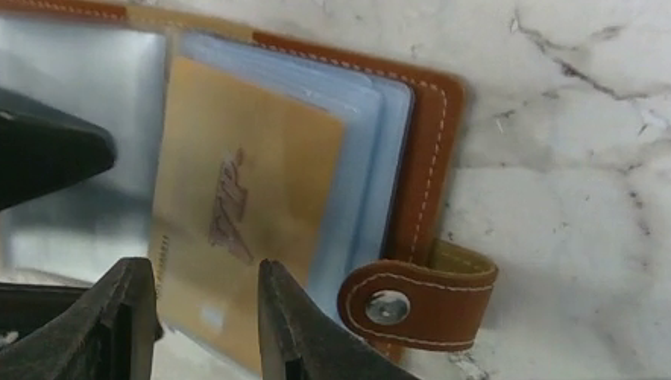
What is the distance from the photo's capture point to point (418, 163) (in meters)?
0.164

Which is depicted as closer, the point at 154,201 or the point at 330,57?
the point at 330,57

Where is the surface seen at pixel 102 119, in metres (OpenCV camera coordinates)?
(-0.076, -0.023, 0.206)

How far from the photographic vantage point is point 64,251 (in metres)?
0.237

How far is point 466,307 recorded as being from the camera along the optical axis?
159 mm

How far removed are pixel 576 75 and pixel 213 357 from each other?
146 millimetres

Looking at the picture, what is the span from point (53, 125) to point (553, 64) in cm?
13.0

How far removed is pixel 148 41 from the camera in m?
0.192

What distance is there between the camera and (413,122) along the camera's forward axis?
0.532ft

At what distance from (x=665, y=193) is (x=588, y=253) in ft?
0.066

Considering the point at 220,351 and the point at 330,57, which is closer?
the point at 330,57

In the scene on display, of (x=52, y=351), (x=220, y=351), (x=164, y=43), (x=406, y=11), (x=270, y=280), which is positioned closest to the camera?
(x=52, y=351)

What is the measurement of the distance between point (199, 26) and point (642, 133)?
11.5 centimetres

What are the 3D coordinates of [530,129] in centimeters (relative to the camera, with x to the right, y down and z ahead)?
(4.2, -1.3, 15.2)

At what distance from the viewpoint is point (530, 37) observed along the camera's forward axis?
0.482 feet

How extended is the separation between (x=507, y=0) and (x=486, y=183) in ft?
0.134

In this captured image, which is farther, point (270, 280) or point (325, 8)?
point (325, 8)

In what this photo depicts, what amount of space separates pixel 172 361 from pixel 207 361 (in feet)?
0.059

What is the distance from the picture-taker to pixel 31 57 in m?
0.209

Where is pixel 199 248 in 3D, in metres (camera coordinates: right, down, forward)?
(-0.043, 0.018, 0.204)

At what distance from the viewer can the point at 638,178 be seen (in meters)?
0.145

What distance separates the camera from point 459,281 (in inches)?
6.23

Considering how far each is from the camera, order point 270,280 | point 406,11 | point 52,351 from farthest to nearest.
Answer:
point 406,11
point 270,280
point 52,351
